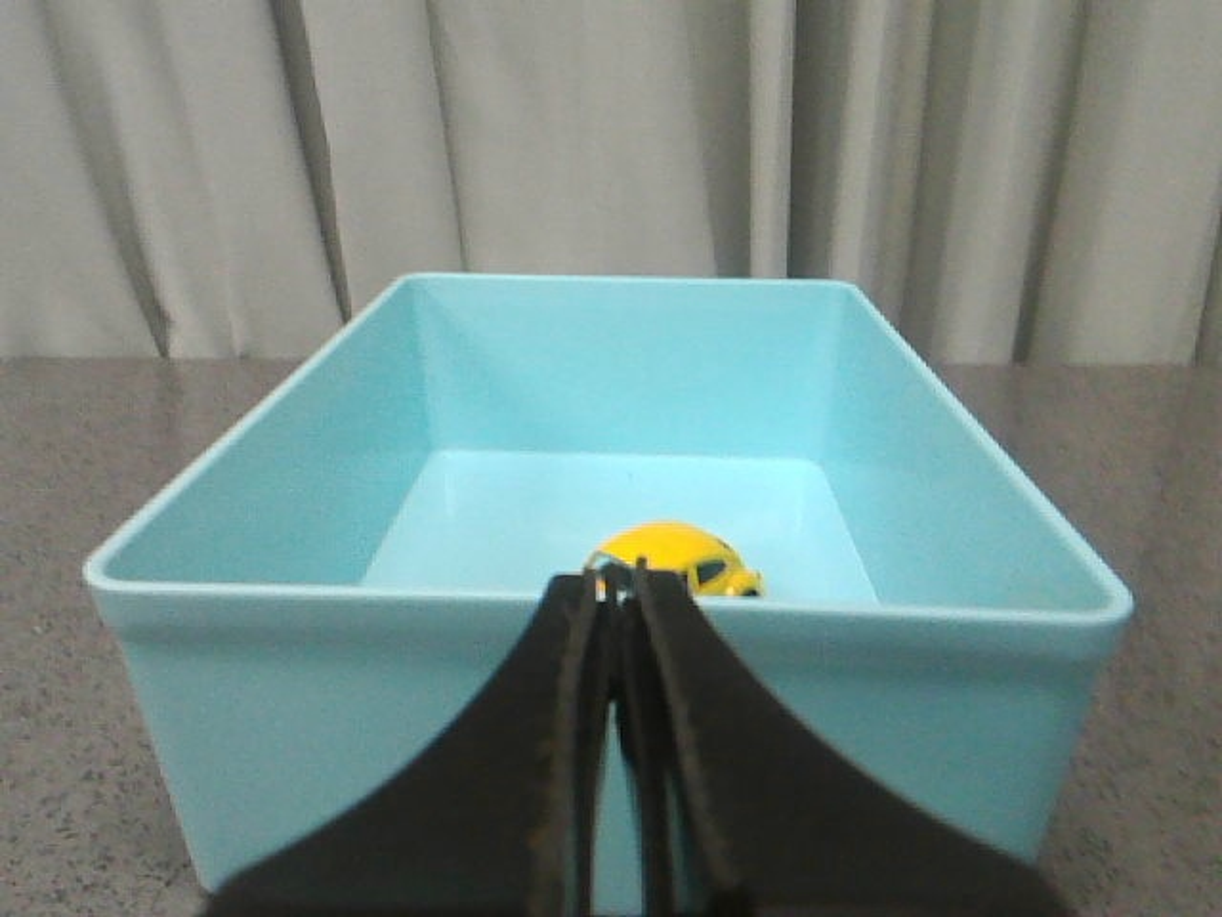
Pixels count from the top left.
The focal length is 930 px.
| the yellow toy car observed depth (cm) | 35.1 |
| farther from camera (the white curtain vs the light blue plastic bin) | white curtain |
